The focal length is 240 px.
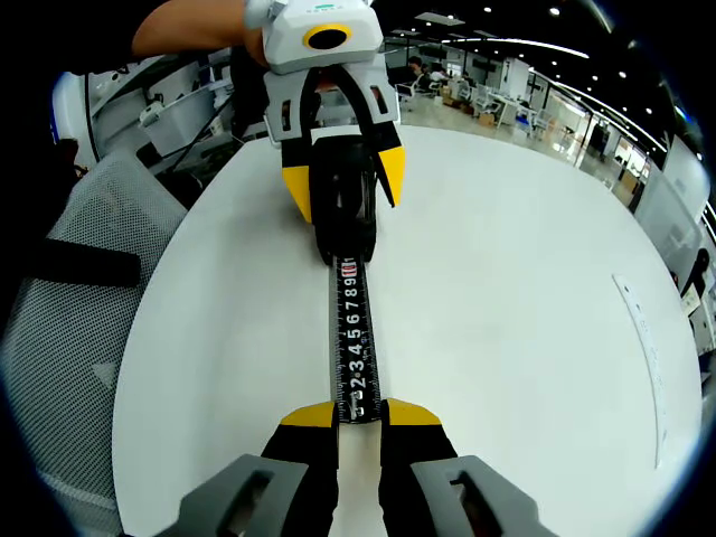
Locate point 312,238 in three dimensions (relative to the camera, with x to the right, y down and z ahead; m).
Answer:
(-0.043, -0.041, 0.207)

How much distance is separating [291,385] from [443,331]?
0.11 meters

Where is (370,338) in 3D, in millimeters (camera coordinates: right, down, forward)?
(6, 32, 139)

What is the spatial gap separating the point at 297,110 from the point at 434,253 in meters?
0.16

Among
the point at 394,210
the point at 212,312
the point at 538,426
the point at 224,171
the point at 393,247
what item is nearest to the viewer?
the point at 538,426

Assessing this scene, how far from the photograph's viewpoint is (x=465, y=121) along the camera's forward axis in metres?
2.92

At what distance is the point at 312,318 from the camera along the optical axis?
16.1 centimetres

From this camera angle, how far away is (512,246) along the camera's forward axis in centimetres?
20.2

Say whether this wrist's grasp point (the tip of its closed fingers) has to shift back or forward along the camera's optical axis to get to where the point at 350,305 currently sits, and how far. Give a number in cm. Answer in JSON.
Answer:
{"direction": "forward", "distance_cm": 2.6}

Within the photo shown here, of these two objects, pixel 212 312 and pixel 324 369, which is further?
pixel 212 312

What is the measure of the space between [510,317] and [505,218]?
13.2cm

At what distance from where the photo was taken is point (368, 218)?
0.536 ft

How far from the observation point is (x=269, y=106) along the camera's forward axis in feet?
0.42

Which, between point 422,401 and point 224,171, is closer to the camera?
point 422,401

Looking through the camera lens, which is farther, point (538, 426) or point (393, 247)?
point (393, 247)

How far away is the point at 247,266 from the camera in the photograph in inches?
7.43

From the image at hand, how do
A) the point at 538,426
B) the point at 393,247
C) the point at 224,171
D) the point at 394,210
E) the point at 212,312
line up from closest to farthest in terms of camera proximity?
the point at 538,426, the point at 212,312, the point at 393,247, the point at 394,210, the point at 224,171

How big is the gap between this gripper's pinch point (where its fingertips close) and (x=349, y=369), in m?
0.02

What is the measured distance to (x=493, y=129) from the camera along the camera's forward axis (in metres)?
2.86

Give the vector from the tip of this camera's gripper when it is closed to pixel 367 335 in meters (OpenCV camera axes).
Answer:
(0.000, -0.032, 0.014)

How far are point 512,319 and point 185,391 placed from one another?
252 millimetres

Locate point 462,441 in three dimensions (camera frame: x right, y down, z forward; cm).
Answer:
(6.1, 9.4, 11.0)

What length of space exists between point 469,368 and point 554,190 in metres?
0.38

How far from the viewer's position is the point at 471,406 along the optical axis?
4.81 inches

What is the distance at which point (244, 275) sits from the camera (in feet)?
0.60

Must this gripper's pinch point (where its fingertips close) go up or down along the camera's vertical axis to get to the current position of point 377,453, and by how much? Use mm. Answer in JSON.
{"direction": "down", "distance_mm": 33}

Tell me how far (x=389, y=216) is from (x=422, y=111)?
4146 millimetres
